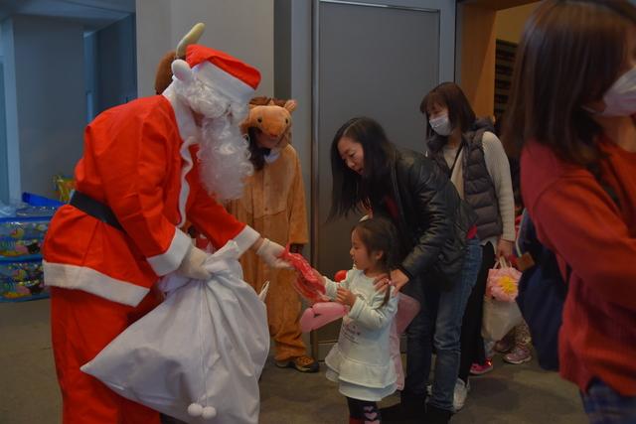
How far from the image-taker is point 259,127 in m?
2.97

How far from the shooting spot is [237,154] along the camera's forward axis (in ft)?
6.75

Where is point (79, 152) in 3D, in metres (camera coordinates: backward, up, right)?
(-7.40, 0.69, -2.78)

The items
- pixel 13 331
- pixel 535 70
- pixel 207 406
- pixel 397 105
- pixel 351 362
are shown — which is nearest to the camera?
pixel 535 70

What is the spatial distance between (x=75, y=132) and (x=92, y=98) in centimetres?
111

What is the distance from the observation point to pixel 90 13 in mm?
6906

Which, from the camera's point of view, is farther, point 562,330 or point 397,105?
point 397,105

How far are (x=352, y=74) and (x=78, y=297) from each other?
2.14 metres

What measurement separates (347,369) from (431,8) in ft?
7.34

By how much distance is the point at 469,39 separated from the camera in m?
3.75

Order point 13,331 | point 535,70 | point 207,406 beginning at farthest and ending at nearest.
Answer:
point 13,331, point 207,406, point 535,70

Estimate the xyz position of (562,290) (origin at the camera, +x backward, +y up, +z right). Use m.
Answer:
(-1.17, -0.14, 0.45)

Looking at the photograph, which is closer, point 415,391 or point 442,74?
point 415,391

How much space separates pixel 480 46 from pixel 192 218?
7.80 feet

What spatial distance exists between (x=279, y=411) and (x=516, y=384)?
124cm

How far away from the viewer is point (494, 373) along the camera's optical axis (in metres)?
3.40

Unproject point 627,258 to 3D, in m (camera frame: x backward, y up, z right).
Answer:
(-0.95, -0.07, 0.46)

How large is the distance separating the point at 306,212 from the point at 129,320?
5.26 ft

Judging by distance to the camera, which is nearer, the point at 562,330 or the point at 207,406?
the point at 562,330

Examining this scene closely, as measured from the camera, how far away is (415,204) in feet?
7.72

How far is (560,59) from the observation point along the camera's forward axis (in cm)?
102

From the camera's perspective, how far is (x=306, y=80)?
339 centimetres

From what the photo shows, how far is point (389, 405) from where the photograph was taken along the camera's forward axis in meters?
2.91
